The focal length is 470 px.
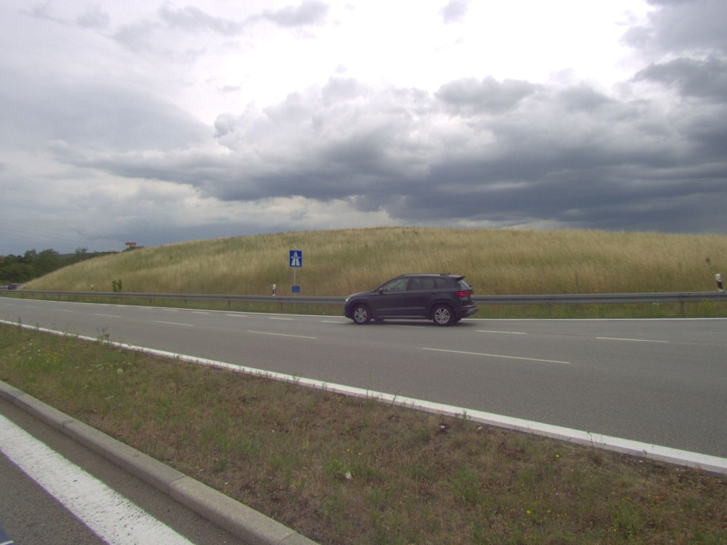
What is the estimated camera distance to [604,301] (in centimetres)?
1616

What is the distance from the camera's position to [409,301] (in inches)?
570

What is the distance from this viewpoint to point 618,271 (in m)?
22.8

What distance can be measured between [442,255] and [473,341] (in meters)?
20.0

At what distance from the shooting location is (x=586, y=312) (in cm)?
1703

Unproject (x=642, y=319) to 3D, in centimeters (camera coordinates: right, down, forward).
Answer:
(860, 141, 1506)

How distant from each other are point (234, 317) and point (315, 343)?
10218 millimetres

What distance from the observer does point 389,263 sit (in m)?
31.8

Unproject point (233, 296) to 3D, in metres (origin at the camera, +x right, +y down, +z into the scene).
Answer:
(-8.29, 1.49, 29.43)

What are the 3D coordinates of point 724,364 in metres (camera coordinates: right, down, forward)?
(5.54, 1.37, 7.56)

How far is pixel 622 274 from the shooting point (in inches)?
866

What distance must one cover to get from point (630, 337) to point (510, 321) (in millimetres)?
4993

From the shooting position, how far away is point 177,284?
36.8 m

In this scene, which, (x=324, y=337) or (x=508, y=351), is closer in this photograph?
(x=508, y=351)

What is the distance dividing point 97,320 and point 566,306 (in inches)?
736

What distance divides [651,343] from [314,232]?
54013 mm

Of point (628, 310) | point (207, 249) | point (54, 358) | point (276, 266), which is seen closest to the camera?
point (54, 358)

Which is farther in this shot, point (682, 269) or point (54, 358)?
point (682, 269)

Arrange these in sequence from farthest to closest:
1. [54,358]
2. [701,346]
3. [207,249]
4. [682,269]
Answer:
[207,249] → [682,269] → [701,346] → [54,358]

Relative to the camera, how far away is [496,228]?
44838mm

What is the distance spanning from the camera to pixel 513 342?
10204 millimetres

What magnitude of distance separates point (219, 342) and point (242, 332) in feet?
9.17

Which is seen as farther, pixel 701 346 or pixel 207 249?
pixel 207 249
